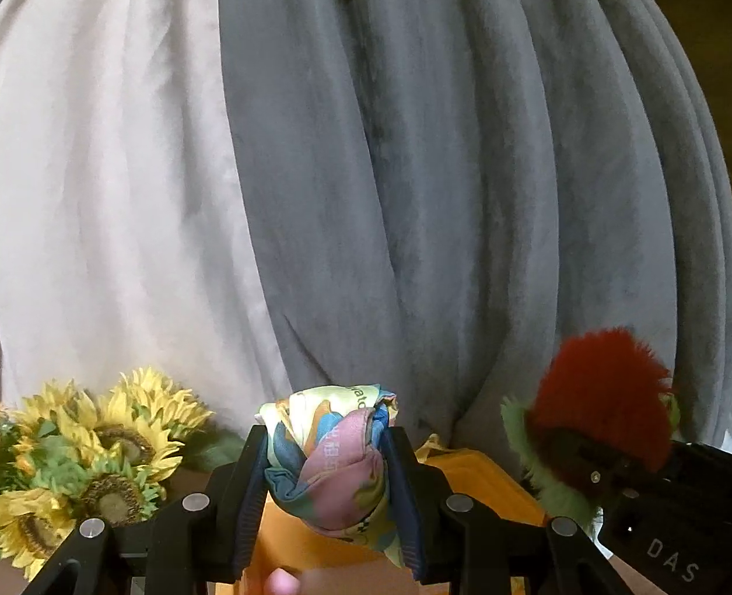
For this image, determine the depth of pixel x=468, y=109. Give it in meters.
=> 0.370 meters
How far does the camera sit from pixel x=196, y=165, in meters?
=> 0.337 meters
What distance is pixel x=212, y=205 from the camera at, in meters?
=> 0.360 meters
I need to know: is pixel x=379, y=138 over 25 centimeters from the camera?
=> yes
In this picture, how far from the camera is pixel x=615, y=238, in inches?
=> 13.9 inches
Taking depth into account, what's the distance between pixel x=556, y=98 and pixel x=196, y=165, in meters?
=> 0.447 meters
